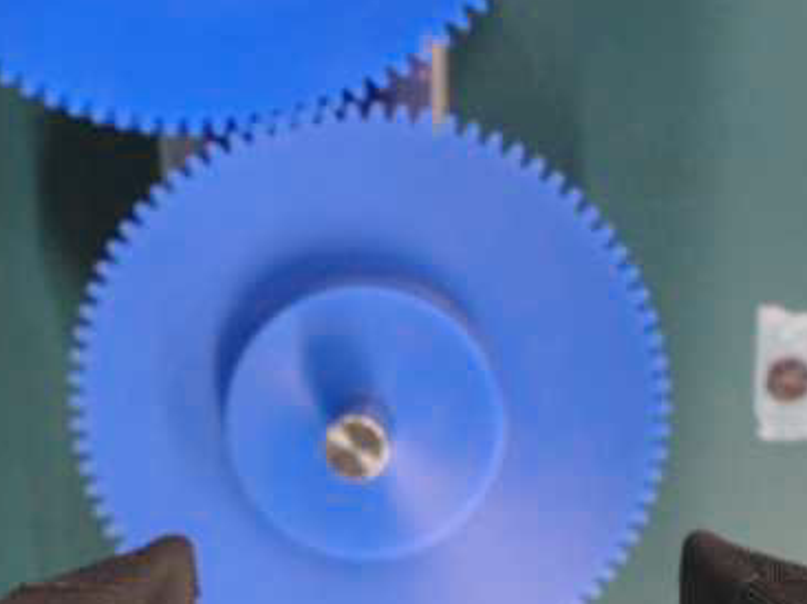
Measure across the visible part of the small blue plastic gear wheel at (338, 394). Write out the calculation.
Real size ≈ 12.5 cm
Opposite edges: (73, 394), (666, 394)
Size in pixels = 666 − 73 = 593 px
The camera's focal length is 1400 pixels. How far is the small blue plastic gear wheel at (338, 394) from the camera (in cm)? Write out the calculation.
Depth = focal length × real size / size in pixels = 1400 × 12.5 / 593 = 29.5 cm
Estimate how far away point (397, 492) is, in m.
0.288
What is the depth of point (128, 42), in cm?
28.5
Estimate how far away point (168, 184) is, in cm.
28.3
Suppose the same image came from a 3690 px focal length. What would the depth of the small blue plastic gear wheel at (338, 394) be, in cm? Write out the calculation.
Depth = focal length × real size / size in pixels = 3690 × 12.5 / 593 = 77.8 cm
